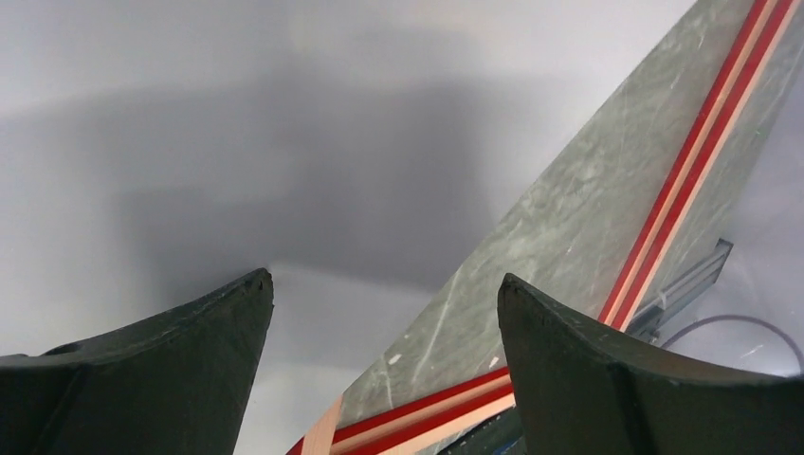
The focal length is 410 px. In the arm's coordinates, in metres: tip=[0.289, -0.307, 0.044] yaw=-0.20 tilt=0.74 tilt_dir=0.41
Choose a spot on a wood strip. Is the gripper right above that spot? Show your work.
Wood strip: pixel (699, 128)
Going straight down, the gripper lands at: (346, 246)
Error right in the picture: about 0.327 m
Error up in the picture: about 0.005 m
Picture right, in the arm's axes = (cos(yaw), sin(yaw)) = (cos(-0.20), sin(-0.20)) = (0.980, -0.199)
Picture up, in the arm's axes = (-sin(yaw), cos(yaw)) = (0.199, 0.980)
Move = error right * picture right + error up * picture up = 0.327 * (0.980, -0.199) + 0.005 * (0.199, 0.980) = (0.321, -0.060) m
New position = tip + move = (0.289, -0.307) + (0.321, -0.060) = (0.610, -0.367) m
Distance to move = sqrt(0.321^2 + (-0.060)^2) = 0.327 m
Lined up (within 0.02 m)? 0.327 >= 0.02, so no
